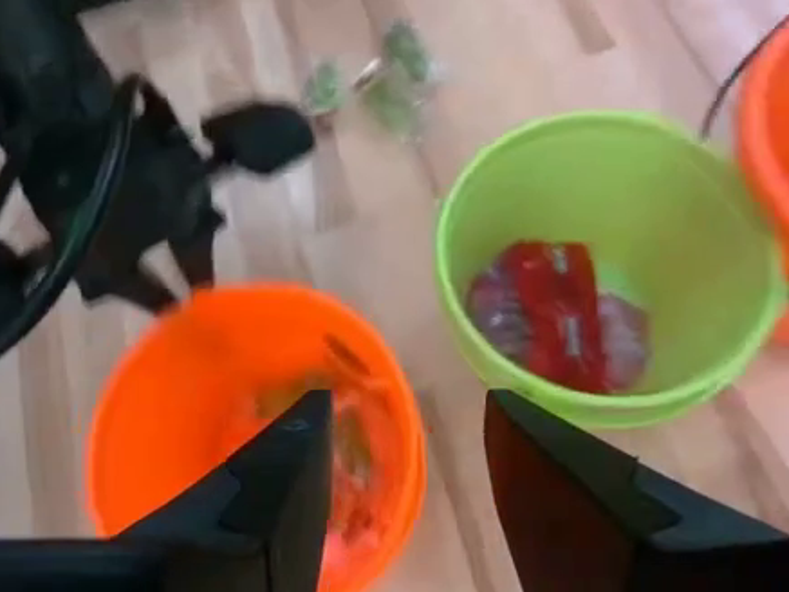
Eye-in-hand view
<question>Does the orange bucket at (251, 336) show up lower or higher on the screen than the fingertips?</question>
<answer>higher</answer>
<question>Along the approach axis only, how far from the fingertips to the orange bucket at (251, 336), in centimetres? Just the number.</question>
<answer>20.4</answer>
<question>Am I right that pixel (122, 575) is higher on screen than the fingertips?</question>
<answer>no</answer>
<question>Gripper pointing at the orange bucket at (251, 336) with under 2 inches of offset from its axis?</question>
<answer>no</answer>
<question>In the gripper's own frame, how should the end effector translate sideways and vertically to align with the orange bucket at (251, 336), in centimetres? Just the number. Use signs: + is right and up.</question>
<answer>(-7.6, -6.4)</answer>
